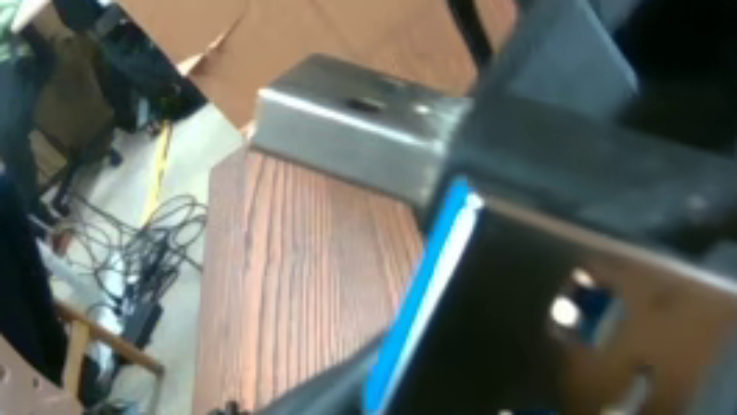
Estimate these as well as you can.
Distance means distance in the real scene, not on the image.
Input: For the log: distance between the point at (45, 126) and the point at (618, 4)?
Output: 3862 mm
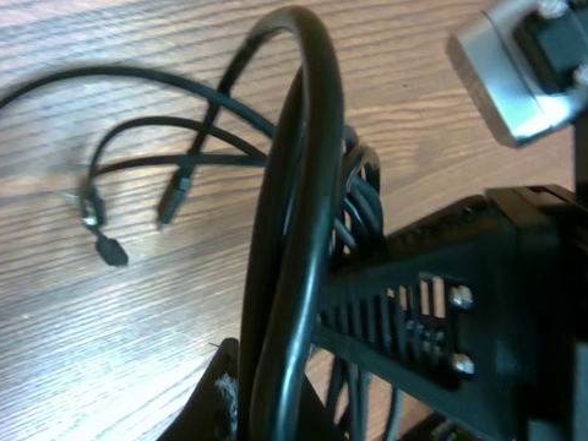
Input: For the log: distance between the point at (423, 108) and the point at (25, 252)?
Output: 368 mm
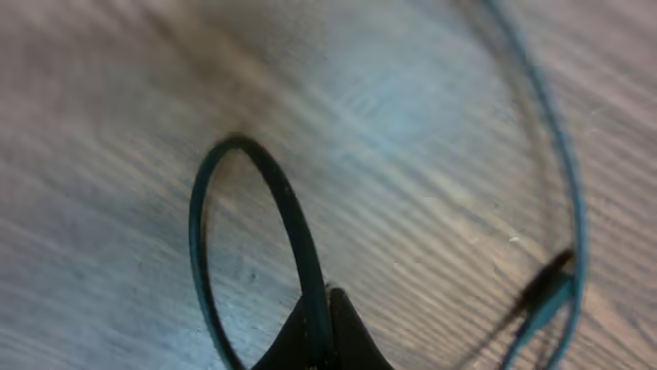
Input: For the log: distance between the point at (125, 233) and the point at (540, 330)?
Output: 192 mm
